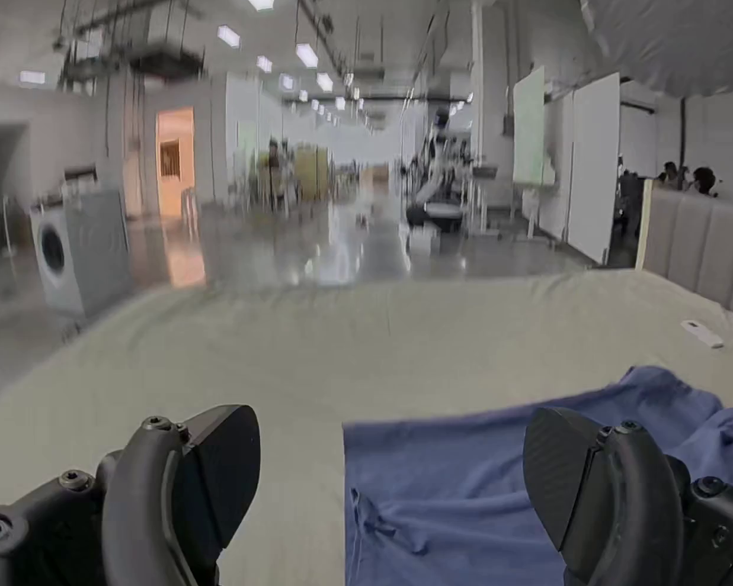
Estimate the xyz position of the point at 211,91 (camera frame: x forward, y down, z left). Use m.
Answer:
(5.609, -3.991, 3.267)

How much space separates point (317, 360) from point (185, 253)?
3.655 metres

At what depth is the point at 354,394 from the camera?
59.6 cm

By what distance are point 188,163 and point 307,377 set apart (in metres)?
7.072

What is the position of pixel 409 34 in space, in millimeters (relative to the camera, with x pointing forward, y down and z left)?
(5802, -5576, -832)

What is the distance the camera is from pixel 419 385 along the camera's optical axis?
0.615 m

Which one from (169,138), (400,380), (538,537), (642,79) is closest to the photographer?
(538,537)

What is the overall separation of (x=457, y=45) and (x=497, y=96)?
192.5 cm

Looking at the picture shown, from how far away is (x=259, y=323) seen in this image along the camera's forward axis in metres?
0.866

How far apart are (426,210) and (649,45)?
3.211 m

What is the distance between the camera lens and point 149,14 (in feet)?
14.276

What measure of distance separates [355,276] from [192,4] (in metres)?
6.885

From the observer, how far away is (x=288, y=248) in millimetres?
3741

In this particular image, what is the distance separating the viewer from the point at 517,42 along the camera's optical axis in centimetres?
448.5

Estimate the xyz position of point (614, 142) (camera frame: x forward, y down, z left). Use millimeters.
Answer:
(2140, -1234, -2099)

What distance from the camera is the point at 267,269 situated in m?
3.056

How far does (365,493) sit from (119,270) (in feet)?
8.715

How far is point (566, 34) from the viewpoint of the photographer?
14.164 ft

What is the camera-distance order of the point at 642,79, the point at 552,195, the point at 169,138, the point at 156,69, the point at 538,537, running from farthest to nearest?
1. the point at 169,138
2. the point at 156,69
3. the point at 552,195
4. the point at 642,79
5. the point at 538,537

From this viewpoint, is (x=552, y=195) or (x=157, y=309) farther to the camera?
(x=552, y=195)

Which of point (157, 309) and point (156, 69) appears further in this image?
point (156, 69)

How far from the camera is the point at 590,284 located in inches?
40.46

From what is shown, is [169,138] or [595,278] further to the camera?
[169,138]
